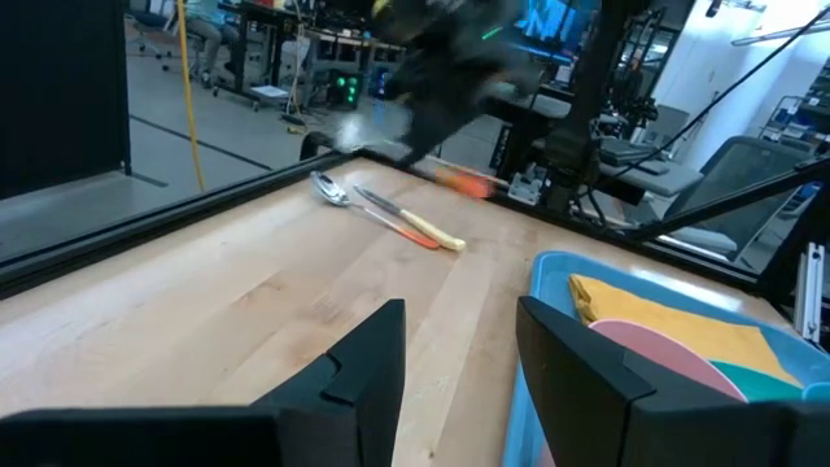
- whats the distance gripper tips -> the knife
Answer in meters.
- 0.425 metres
